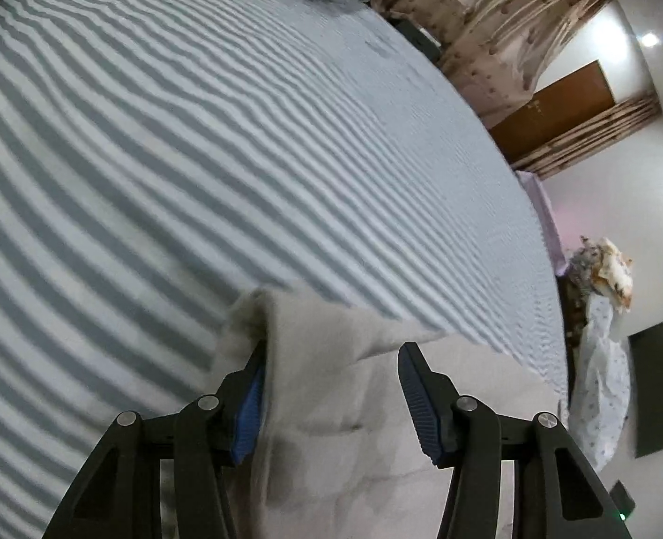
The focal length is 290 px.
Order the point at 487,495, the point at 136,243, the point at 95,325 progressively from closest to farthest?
the point at 487,495, the point at 95,325, the point at 136,243

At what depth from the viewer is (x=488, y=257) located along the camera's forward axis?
39.2cm

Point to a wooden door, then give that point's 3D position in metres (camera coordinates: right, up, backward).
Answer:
(555,114), at (2.624, 1.827, -2.223)

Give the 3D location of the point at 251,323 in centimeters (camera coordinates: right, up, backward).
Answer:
(-3.7, -2.5, -12.8)

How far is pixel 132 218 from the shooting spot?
108 millimetres

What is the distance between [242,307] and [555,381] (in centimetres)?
83.9

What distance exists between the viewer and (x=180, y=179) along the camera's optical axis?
0.425 ft

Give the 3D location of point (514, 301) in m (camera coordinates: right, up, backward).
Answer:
(0.318, -0.055, -0.427)

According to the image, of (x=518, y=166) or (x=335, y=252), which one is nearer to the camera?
(x=335, y=252)

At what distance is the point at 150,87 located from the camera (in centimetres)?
12.7

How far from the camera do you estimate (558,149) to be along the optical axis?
7.941ft

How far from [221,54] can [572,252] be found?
2.664 m

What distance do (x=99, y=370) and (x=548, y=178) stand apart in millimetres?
4055

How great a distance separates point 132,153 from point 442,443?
0.178 metres

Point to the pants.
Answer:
[335,377]

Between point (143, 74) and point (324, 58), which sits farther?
point (324, 58)

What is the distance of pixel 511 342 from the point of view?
0.365 metres

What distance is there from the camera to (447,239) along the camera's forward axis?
304mm

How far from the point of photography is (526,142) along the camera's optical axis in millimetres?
2674
